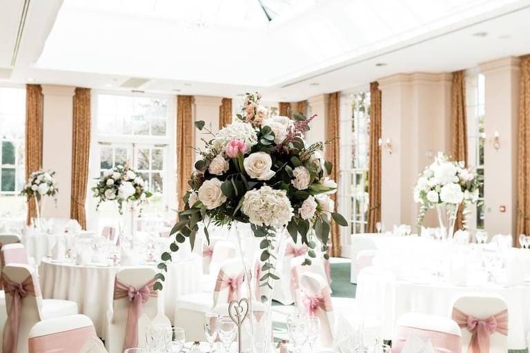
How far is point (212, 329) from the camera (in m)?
2.729
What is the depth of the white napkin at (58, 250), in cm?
634.4
